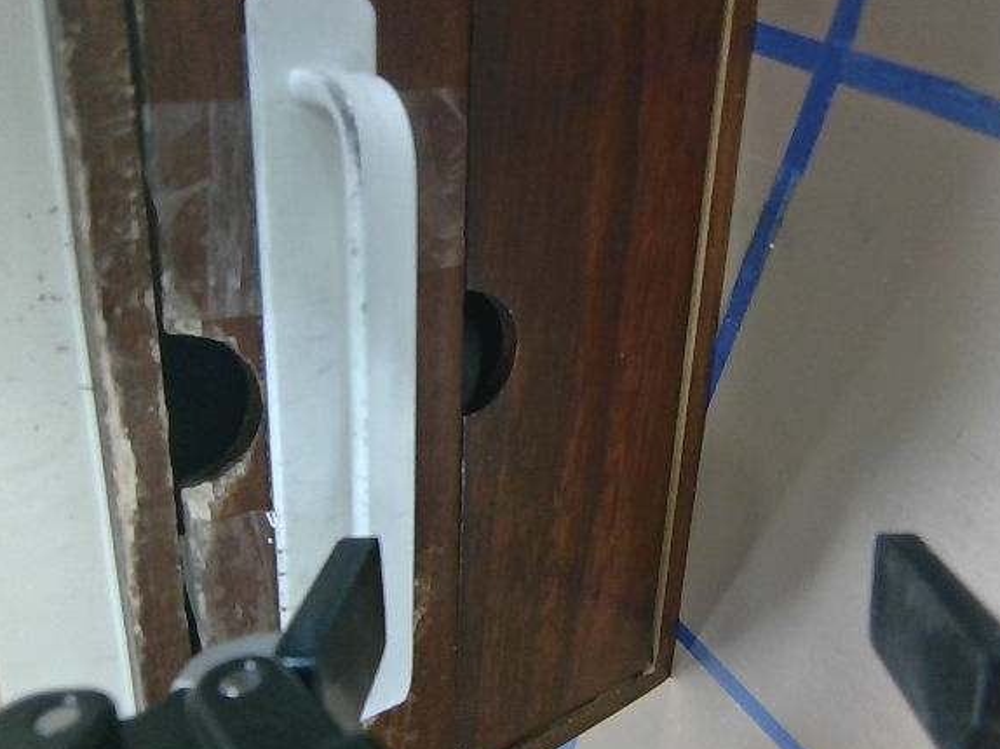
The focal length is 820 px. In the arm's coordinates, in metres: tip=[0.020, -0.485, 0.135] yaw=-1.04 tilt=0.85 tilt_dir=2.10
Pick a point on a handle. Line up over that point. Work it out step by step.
Handle: at (356, 333)
Going straight down, the gripper lands at: (951, 414)
Offset right in the picture ≈ -0.050 m
Offset up in the picture ≈ 0.040 m
Picture right, in the arm's axes = (cos(yaw), sin(yaw)) = (cos(-1.04), sin(-1.04)) = (0.506, -0.862)
Picture up, in the arm's axes = (-sin(yaw), cos(yaw)) = (0.862, 0.506)
Move = offset right · picture right + offset up · picture up = -0.050 · (0.506, -0.862) + 0.040 · (0.862, 0.506) = (0.009, 0.063) m
Target = tip + move = (0.020, -0.485) + (0.009, 0.063) = (0.029, -0.422) m
Distance to move = √(0.009² + 0.063²) = 0.064 m
Lined up already (within 0.02 m)? 0.064 ≥ 0.02, so no
